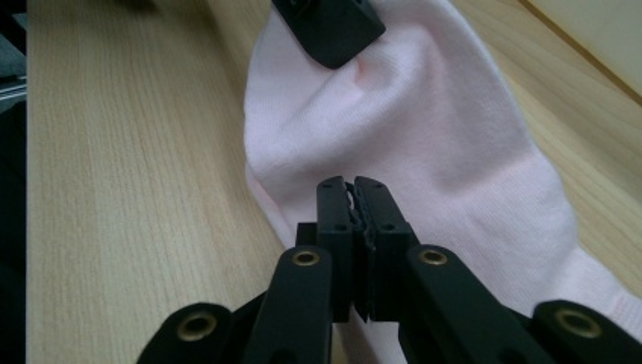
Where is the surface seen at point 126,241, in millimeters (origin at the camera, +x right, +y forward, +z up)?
(-65, 110, -20)

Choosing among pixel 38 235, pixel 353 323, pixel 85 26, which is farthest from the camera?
pixel 85 26

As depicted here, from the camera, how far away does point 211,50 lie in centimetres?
16.1

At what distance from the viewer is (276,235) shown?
0.11 metres

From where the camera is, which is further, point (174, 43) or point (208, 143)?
point (174, 43)

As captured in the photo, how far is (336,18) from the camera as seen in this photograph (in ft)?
0.30

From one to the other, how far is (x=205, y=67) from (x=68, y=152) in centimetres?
6.7

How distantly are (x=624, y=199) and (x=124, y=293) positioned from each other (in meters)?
0.18

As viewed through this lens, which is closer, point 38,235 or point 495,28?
point 38,235

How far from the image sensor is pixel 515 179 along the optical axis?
104mm

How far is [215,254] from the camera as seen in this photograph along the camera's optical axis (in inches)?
4.28

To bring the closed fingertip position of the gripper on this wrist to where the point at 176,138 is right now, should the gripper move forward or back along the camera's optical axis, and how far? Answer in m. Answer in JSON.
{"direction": "forward", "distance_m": 0.020}

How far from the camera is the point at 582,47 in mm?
165

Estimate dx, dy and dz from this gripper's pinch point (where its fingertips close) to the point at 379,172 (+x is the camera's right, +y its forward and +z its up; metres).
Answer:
(0.011, -0.001, 0.010)

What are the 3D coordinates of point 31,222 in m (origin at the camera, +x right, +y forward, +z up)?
(-0.100, 0.113, -0.014)

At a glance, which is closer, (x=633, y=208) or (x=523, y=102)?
(x=633, y=208)

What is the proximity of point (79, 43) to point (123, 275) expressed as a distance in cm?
12.7

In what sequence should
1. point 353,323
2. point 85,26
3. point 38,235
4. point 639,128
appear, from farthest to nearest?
point 85,26
point 639,128
point 38,235
point 353,323

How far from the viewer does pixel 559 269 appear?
0.320 ft

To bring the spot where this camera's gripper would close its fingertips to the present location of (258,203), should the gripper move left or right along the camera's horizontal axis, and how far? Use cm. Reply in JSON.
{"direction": "left", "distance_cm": 3.1}

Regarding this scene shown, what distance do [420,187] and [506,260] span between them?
0.03 meters

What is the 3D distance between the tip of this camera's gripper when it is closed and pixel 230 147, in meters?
0.05

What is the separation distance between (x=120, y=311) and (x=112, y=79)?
0.346 feet

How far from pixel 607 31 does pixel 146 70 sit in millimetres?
215

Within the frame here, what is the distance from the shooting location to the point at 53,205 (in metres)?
0.12

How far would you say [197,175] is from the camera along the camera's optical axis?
12.4 cm

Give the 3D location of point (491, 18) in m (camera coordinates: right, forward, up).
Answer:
(0.095, 0.181, 0.090)
